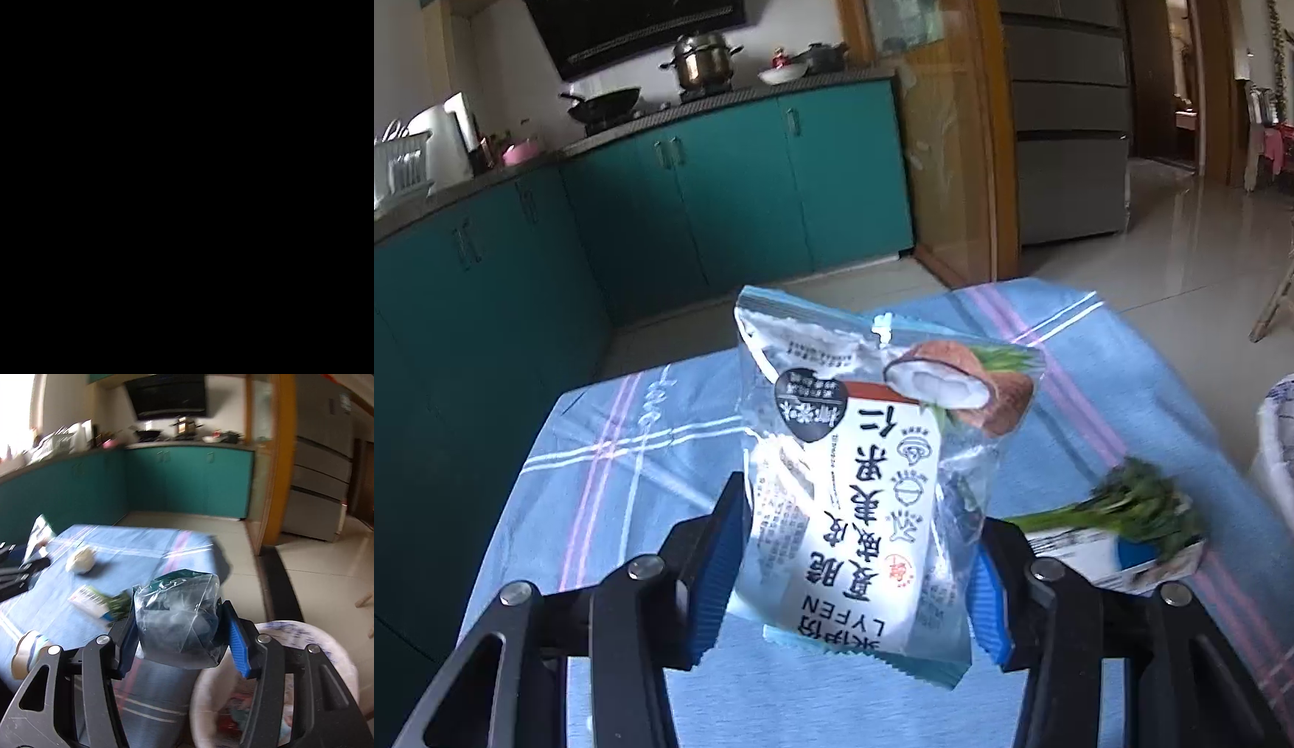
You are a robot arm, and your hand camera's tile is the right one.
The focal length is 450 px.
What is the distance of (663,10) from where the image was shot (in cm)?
136.2

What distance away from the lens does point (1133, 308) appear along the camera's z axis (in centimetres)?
125.8

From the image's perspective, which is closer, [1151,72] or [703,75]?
[703,75]

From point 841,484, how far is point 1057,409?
0.248m

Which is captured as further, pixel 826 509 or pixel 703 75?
pixel 703 75

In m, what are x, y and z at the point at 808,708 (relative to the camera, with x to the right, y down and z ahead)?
(-0.012, 0.148, 0.161)

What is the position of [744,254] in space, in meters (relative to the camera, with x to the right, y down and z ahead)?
(-0.343, -0.457, 1.682)

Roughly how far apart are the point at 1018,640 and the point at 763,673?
162mm

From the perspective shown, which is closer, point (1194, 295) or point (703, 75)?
point (1194, 295)

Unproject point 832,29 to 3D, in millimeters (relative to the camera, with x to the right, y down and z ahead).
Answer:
(-19, -1603, 1672)

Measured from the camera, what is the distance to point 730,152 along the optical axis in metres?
1.459

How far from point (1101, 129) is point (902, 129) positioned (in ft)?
2.901

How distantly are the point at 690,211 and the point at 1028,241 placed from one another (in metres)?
1.345

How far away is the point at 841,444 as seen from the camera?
0.307ft

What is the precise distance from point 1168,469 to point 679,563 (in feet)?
0.905

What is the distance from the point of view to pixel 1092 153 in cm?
152.3

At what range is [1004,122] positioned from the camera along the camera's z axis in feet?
3.551

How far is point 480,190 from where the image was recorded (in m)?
0.813

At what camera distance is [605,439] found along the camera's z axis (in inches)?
13.74

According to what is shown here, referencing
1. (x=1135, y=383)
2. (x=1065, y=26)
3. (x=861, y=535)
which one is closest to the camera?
(x=861, y=535)

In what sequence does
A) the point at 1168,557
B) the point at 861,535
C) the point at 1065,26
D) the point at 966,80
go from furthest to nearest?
the point at 1065,26 → the point at 966,80 → the point at 1168,557 → the point at 861,535

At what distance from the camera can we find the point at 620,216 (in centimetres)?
147.7

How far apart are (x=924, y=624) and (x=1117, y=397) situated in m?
0.264
